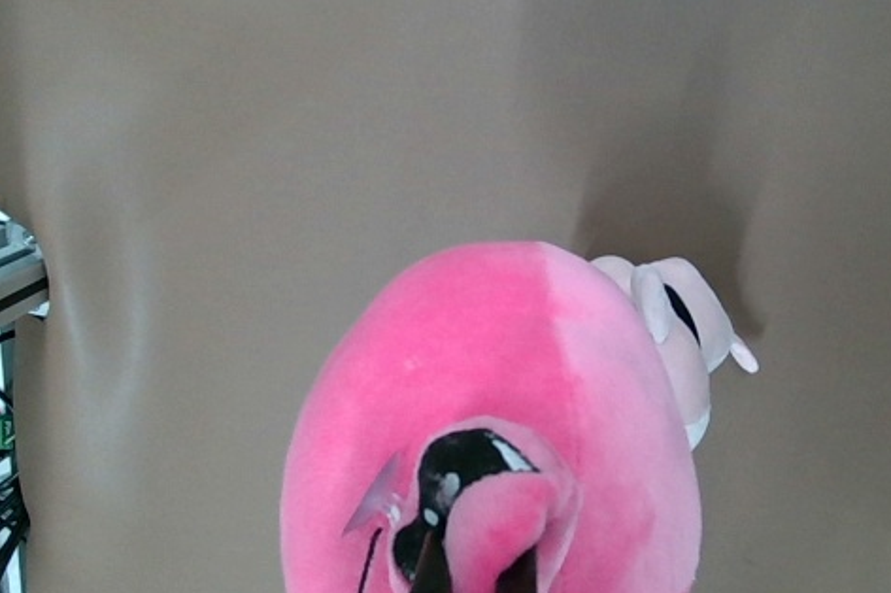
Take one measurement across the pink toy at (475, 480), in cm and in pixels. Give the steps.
Physical span ≈ 10.6 cm
Opposite edges: (298, 429), (698, 545)
Apparent span = √((698 − 298)² + (545 − 429)²) = 416 px
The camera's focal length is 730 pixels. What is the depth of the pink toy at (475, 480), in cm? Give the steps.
Distance from the camera = focal length × physical span / apparent span = 730 × 10.6 / 416 = 18.6 cm
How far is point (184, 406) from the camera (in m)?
0.631
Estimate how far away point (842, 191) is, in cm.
52.6
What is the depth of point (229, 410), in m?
0.629
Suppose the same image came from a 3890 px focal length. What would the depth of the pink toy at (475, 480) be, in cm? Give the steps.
Distance from the camera = focal length × physical span / apparent span = 3890 × 10.6 / 416 = 99.1 cm
